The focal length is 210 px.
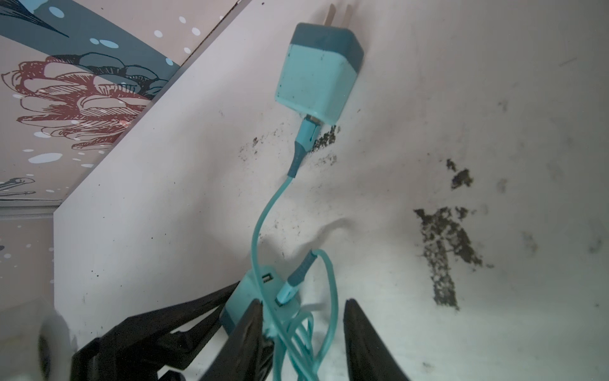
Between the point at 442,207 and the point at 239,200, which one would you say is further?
the point at 239,200

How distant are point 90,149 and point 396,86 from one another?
554 mm

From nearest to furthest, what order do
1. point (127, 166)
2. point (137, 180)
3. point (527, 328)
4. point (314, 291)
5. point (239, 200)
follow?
point (527, 328) < point (314, 291) < point (239, 200) < point (137, 180) < point (127, 166)

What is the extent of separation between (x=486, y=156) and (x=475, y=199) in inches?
0.76

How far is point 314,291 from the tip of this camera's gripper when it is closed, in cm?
5.4

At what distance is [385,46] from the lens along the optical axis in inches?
4.98

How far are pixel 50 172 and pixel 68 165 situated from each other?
0.164 feet

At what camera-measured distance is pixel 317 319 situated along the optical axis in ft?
0.470

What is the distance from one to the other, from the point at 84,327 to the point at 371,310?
540 mm

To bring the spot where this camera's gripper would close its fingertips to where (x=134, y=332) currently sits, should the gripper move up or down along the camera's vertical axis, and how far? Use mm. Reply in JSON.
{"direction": "down", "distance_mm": 36}

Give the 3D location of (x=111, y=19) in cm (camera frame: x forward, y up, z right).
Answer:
(22.6, 16.6, -20.3)

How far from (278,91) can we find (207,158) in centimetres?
11.7

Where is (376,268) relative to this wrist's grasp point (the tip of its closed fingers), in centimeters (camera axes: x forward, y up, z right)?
(3.0, 0.6, 4.4)

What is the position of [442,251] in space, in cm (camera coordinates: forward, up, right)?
(10.8, -3.1, 7.0)

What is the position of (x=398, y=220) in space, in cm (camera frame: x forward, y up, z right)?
(11.9, -1.7, 5.3)

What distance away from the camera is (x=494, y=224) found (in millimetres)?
98

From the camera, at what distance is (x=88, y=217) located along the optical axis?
40.5 cm

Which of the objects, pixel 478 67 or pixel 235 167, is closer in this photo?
pixel 478 67

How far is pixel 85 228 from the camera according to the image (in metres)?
0.408

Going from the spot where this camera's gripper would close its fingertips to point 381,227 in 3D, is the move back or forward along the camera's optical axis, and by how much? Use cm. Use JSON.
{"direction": "forward", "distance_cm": 3.0}

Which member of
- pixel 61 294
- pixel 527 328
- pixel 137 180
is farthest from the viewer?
pixel 61 294

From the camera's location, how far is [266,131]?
0.570 feet

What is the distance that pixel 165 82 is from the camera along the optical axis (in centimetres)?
30.5

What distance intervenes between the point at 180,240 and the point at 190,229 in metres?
0.023

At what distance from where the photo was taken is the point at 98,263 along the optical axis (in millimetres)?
365

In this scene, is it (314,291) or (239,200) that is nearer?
(314,291)

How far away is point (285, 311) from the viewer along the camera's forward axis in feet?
0.447
